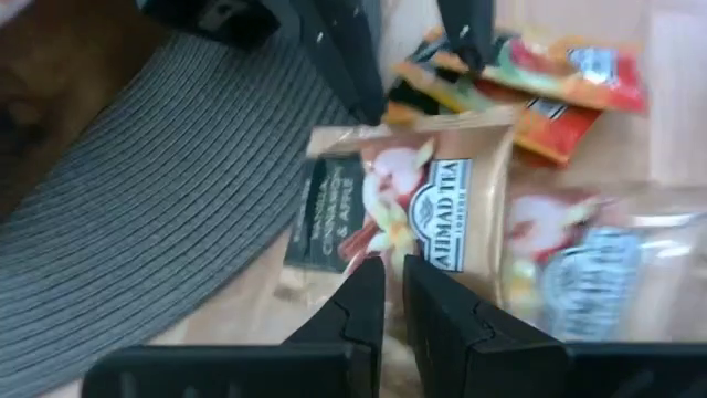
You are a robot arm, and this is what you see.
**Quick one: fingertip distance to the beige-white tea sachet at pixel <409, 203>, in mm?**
Around 20 mm

